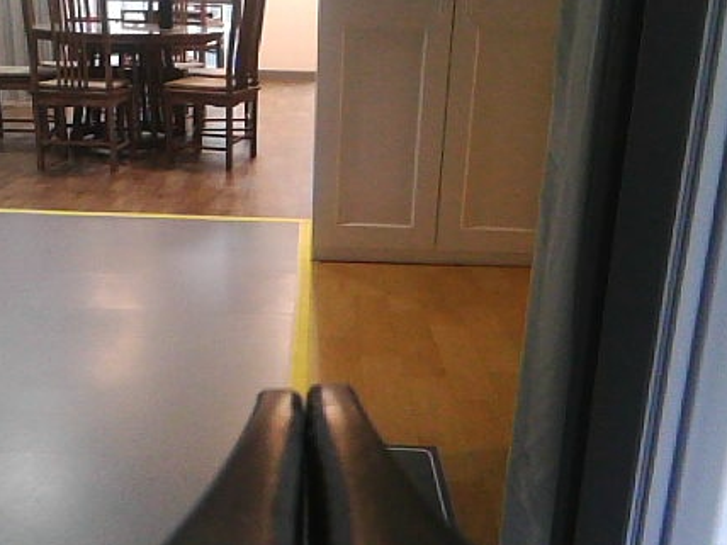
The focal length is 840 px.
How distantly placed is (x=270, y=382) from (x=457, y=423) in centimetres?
50.3

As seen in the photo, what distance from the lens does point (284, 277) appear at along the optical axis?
9.698 feet

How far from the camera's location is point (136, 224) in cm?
351.1

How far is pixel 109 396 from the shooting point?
2.138 m

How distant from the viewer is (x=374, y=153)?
3.076 meters

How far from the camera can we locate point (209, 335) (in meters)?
2.503

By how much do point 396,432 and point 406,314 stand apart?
2.318 feet

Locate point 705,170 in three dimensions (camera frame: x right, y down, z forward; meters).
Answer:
(0.185, -0.056, 0.472)

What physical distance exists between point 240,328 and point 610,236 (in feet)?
6.814

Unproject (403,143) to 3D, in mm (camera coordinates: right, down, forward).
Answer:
(146, -471, 3068)

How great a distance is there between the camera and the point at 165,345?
7.972ft

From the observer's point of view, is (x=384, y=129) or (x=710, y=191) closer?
(x=710, y=191)

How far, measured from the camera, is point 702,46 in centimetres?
45.3

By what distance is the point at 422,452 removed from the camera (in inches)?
77.06

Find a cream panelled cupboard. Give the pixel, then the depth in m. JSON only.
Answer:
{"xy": [442, 48], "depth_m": 2.960}

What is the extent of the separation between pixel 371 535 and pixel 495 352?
2.424m

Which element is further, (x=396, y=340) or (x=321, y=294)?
(x=321, y=294)

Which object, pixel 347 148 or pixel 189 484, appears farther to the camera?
pixel 347 148
